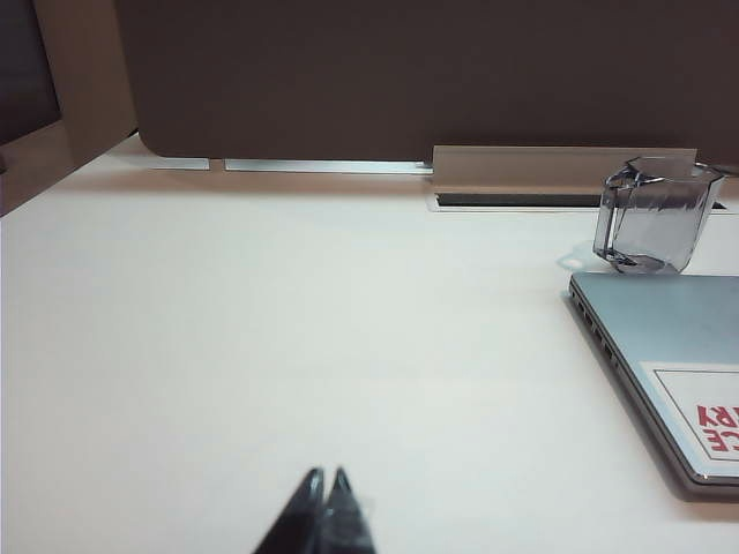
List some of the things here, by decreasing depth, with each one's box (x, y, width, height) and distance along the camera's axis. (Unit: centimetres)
1. clear glass pitcher: [594, 157, 130, 117], 46.9 cm
2. silver laptop: [570, 272, 169, 227], 38.1 cm

